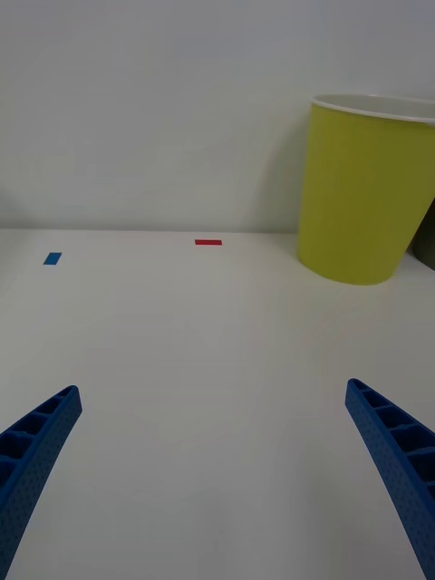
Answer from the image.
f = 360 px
[request] Tell me the distance between the surface at (132, 111) and the surface at (39, 511). A rough figure will do. Write numbers in words.
[reply] Fifty-one centimetres
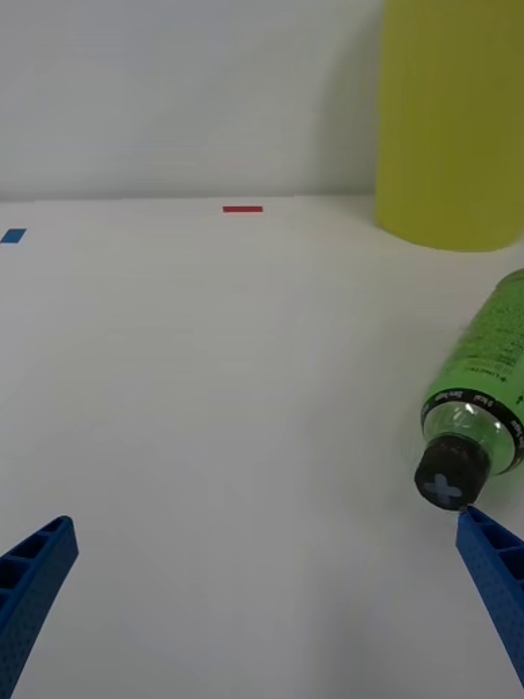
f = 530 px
[request] Tell me the distance between the surface at (119, 51) and the surface at (345, 486). A rough figure will do. Write numbers in words.
[reply] Fifty-two centimetres
